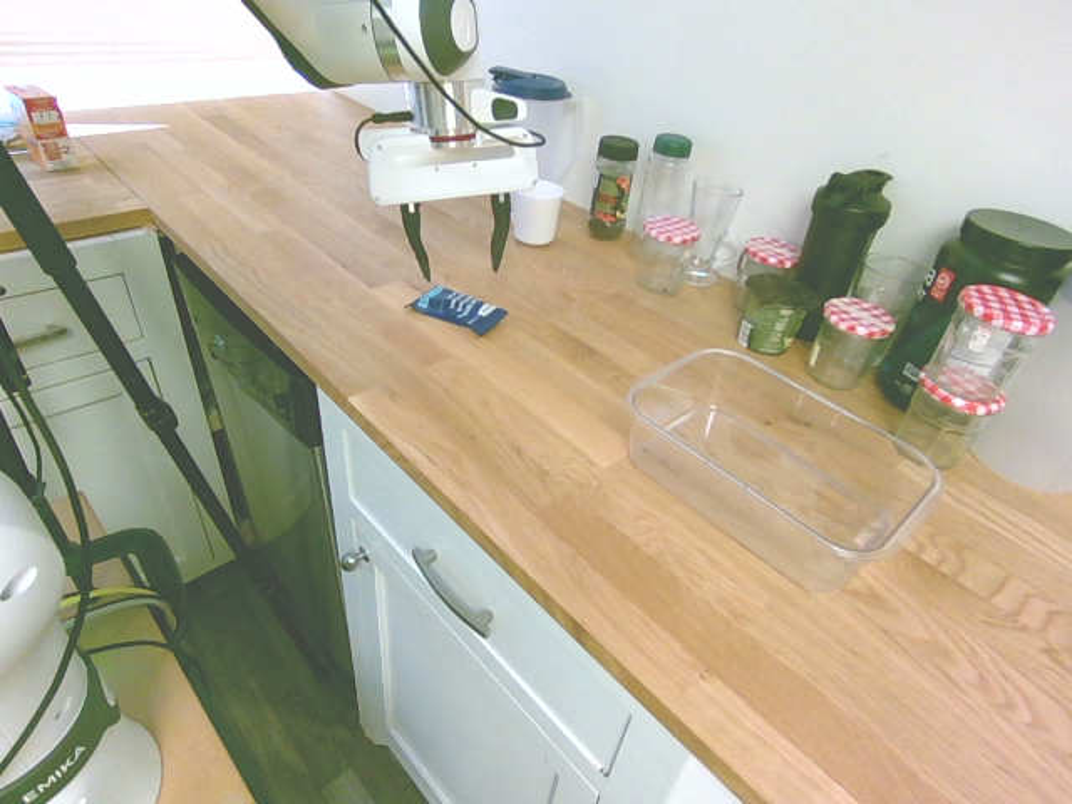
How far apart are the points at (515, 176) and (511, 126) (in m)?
0.057
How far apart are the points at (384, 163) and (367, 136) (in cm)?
3.3
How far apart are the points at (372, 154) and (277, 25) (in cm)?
16.2
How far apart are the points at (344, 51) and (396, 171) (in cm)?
14.7
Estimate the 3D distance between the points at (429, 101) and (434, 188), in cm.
9.4
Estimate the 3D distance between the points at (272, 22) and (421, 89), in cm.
16.1
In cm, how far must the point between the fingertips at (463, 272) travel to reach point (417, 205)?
10.2
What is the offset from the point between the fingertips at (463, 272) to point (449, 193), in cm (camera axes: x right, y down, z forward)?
-0.8, -7.8, -6.6
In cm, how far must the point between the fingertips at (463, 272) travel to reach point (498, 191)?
10.8
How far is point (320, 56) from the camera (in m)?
0.605
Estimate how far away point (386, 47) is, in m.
0.588
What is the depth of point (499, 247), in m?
0.809
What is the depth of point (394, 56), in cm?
59.3
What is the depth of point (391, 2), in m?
0.569
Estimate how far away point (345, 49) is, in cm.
59.6
